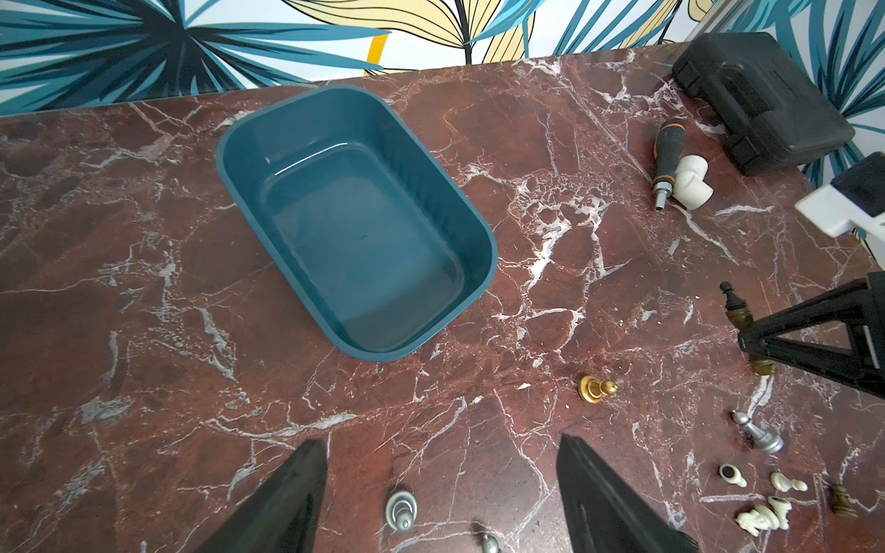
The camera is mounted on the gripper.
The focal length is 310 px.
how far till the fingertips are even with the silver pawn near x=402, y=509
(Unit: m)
About 0.078 m along the axis.

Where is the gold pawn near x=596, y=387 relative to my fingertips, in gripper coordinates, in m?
Move the gripper 0.153 m to the right, 0.143 m down and 0.164 m forward.

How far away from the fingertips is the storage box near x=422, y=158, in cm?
Around 26.3 cm to the storage box near x=422, y=158.

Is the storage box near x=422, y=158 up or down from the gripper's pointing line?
You'd move up.

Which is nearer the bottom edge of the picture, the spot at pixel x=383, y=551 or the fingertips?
The spot at pixel x=383, y=551 is nearer the bottom of the picture than the fingertips.

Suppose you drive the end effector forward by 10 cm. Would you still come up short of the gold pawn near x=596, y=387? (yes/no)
Yes.

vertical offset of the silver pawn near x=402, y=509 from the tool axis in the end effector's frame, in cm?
It's 17.8 cm down in the gripper's frame.

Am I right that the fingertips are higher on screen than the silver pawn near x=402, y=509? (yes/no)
Yes.

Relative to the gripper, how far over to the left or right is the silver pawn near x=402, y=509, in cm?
Roughly 3.1 cm to the left.

